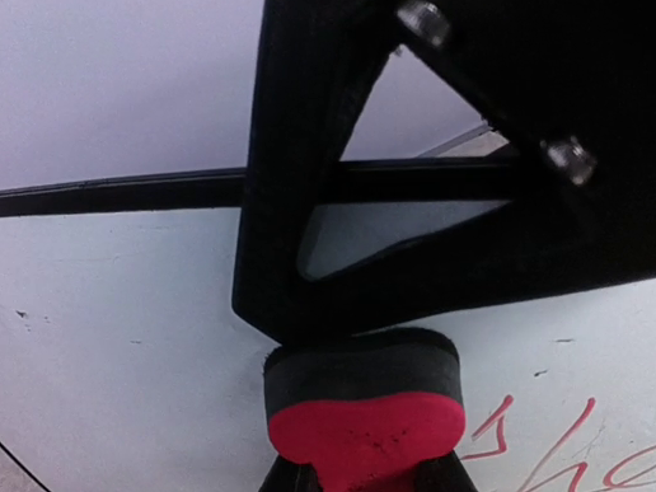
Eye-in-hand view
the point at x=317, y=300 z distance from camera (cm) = 7.6
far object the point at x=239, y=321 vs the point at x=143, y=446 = point at x=143, y=446
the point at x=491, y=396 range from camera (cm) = 9.3
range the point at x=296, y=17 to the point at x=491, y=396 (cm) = 8.6
